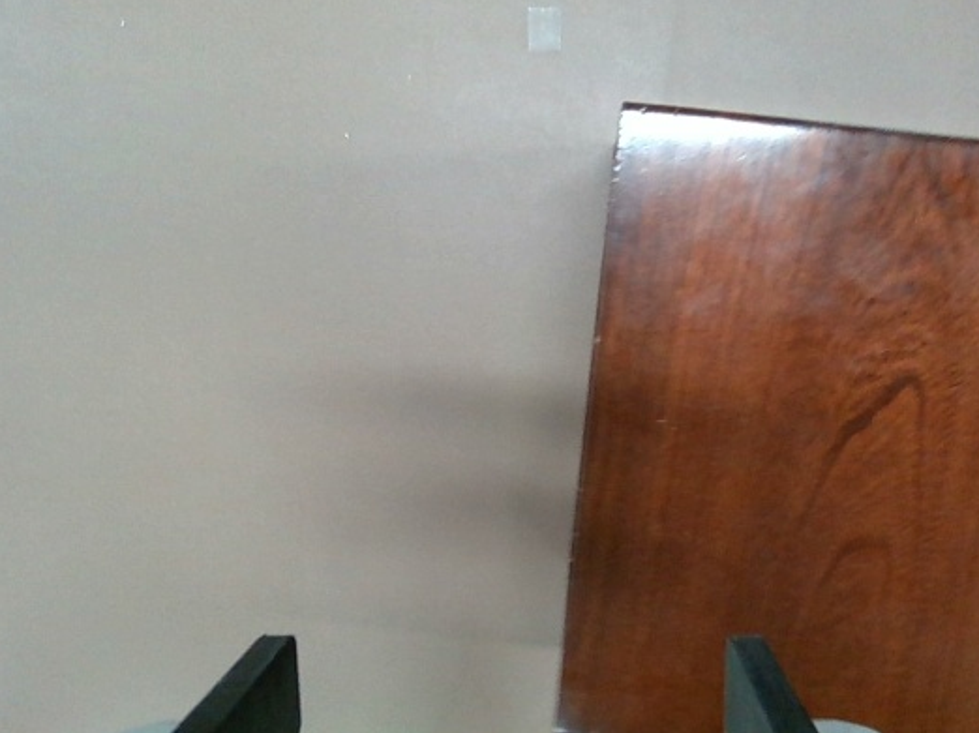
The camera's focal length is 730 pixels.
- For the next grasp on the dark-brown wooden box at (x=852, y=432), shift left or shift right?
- Right.
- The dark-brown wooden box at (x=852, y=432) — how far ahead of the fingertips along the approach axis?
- 20.5 cm.
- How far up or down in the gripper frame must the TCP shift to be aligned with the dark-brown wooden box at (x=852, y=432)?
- Up: 2.0 cm.
